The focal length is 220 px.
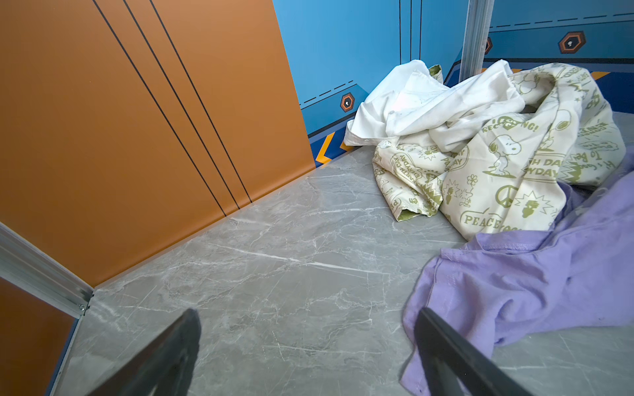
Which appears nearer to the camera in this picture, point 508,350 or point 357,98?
point 508,350

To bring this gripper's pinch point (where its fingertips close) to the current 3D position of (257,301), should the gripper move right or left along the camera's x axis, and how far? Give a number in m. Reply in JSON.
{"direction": "left", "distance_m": 0.083}

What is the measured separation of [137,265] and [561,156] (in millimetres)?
771

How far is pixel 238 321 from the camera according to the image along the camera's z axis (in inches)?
13.22

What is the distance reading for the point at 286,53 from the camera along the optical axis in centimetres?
48.0

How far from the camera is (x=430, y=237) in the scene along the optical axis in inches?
14.04

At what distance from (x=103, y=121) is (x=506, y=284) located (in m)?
0.635

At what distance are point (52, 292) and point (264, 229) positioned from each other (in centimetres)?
43.2

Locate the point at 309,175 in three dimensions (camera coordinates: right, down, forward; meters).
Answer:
(-0.002, -0.048, 0.586)

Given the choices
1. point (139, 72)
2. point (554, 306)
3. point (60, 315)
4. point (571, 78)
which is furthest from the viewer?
point (60, 315)

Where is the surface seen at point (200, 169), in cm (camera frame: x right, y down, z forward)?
(-24.6, -5.3, 50.2)

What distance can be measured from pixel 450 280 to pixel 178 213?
54.6cm

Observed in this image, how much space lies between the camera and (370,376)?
248mm

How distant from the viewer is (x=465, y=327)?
24.7cm

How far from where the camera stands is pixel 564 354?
225 millimetres

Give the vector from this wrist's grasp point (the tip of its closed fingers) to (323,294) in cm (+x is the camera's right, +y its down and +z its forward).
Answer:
(2.1, 8.9, 23.7)

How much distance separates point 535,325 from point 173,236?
645mm

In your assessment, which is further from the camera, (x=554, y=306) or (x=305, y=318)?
(x=305, y=318)

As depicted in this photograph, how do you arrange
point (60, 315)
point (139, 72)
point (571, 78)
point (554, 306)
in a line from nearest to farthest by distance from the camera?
point (554, 306), point (571, 78), point (139, 72), point (60, 315)

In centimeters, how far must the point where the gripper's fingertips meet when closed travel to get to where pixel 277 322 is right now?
25.9

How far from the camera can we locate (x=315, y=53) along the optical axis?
0.506m

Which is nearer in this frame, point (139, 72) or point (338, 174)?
point (139, 72)

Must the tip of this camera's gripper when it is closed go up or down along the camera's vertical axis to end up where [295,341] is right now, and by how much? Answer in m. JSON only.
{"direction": "down", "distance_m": 0.131}

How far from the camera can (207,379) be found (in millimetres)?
287

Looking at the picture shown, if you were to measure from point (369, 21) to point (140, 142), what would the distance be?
0.561m

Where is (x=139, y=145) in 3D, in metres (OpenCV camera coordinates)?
(-0.331, -0.089, 0.432)

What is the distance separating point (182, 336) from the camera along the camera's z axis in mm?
80
